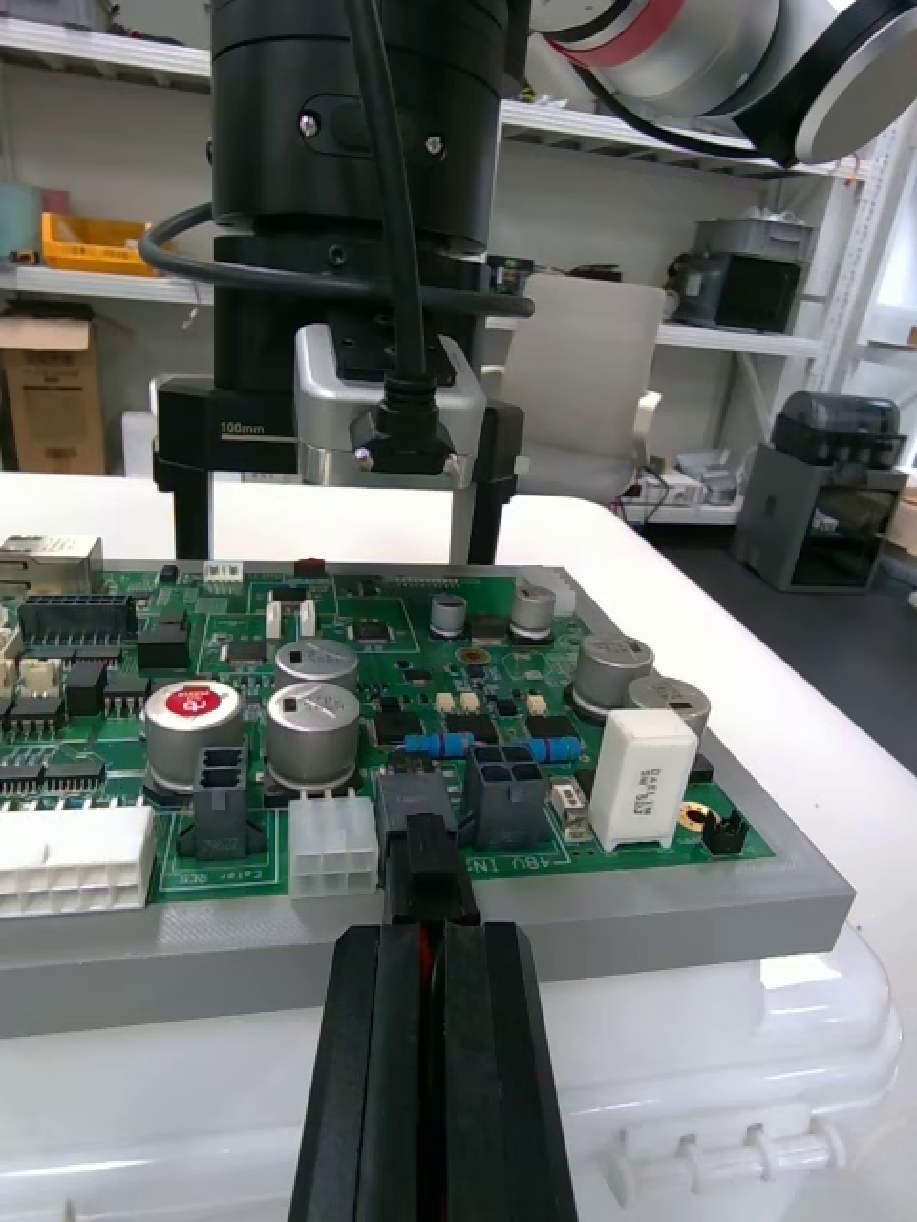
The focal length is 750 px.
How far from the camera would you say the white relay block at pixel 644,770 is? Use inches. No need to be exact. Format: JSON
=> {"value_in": 5}
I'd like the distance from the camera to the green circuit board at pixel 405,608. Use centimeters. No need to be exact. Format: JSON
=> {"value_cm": 23}
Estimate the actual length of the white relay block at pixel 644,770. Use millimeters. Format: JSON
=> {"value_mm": 25}
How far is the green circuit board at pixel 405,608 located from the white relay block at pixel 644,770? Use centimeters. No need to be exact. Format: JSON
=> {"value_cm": 11}
